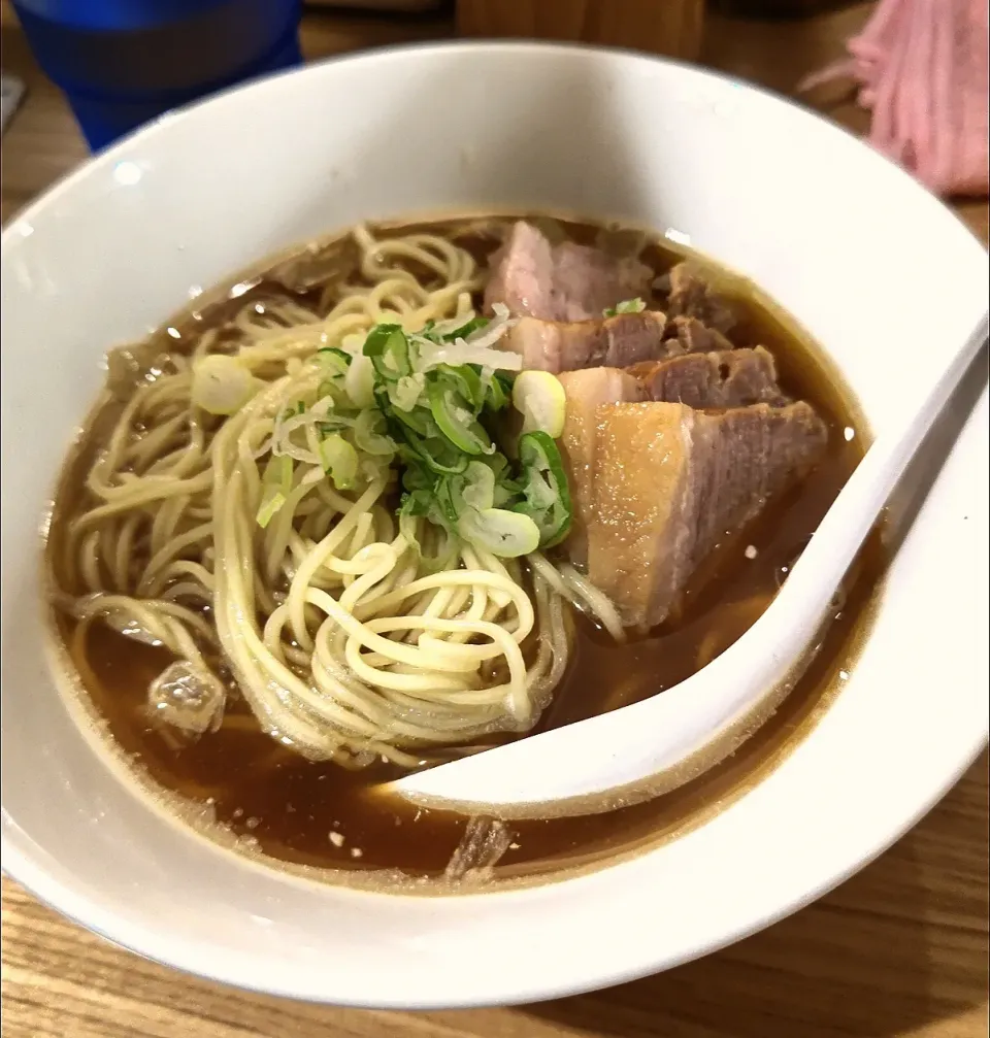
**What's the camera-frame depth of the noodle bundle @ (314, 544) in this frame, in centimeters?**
Approximately 31.5cm.

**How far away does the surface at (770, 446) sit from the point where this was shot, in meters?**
Approximately 0.319m.

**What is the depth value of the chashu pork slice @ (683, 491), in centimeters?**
Approximately 29.8cm.

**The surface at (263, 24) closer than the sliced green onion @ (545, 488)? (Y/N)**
N.

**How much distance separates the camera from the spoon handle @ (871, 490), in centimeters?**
Approximately 30.3cm.

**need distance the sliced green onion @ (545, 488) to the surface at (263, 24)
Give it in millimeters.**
Approximately 153mm.

